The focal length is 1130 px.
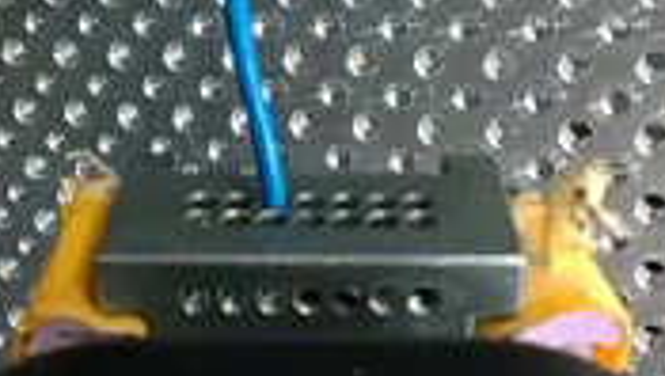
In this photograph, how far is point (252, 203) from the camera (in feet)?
0.409

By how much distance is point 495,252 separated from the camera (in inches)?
4.56

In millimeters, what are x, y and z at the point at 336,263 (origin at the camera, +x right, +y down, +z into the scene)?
(0, 8, 115)

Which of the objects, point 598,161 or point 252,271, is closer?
point 252,271

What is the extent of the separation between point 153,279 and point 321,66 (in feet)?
0.720

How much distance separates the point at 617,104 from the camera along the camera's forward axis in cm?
30.5

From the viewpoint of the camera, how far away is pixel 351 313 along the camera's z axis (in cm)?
11.8

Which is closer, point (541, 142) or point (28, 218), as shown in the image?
point (541, 142)

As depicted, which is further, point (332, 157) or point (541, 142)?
point (332, 157)

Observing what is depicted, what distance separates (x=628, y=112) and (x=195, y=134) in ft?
0.433

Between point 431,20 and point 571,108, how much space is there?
0.148ft

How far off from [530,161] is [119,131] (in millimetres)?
133

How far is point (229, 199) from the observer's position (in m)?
0.126

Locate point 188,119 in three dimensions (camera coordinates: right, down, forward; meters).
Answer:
(-0.046, -0.022, 0.357)

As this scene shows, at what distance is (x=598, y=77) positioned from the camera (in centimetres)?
30.4

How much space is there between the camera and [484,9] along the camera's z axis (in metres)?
0.307

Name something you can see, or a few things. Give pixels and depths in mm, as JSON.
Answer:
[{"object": "grey metal connector", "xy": [298, 248], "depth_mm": 116}]

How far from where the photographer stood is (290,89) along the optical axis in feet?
1.106
